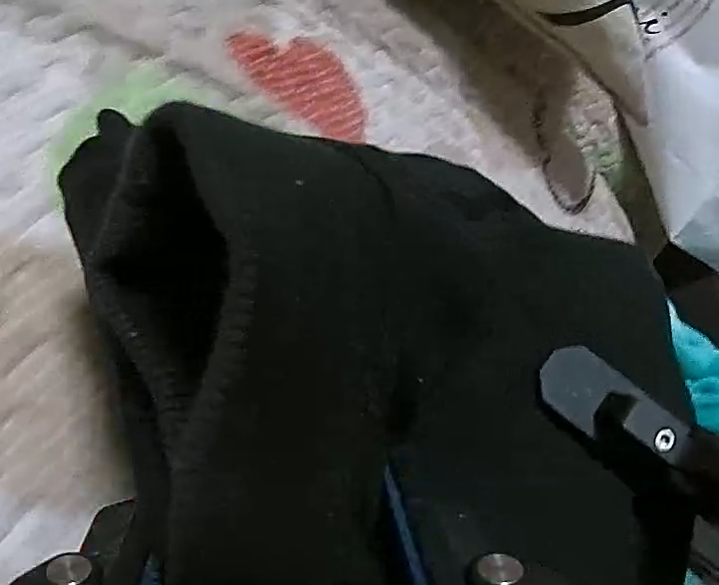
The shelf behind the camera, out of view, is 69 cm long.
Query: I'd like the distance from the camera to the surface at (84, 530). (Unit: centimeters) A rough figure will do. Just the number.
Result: 14
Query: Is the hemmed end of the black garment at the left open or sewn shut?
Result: It is open.
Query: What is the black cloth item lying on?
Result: A light quilted fabric with printed shapes
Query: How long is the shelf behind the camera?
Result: The shelf behind the camera is 69 cm long.
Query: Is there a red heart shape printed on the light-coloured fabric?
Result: Yes, there is.
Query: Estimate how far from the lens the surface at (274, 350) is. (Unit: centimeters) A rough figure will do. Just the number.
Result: 9
